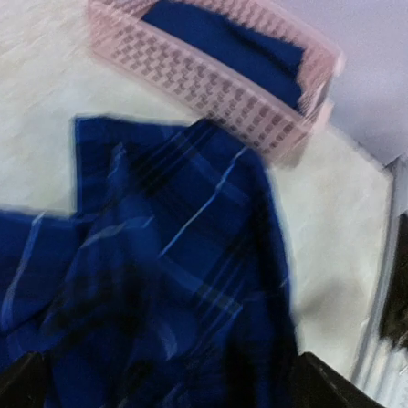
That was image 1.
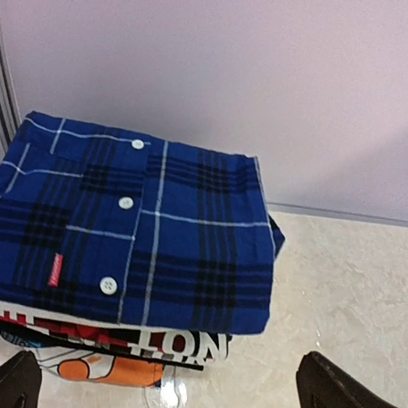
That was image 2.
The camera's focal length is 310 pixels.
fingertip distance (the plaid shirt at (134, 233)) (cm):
16.9
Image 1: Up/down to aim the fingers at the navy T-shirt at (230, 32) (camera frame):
up
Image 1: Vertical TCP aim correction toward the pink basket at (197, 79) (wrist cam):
up
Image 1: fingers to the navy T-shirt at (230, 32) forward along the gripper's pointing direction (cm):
40.7
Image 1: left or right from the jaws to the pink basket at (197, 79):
right
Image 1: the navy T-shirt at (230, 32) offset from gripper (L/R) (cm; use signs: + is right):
+9.0
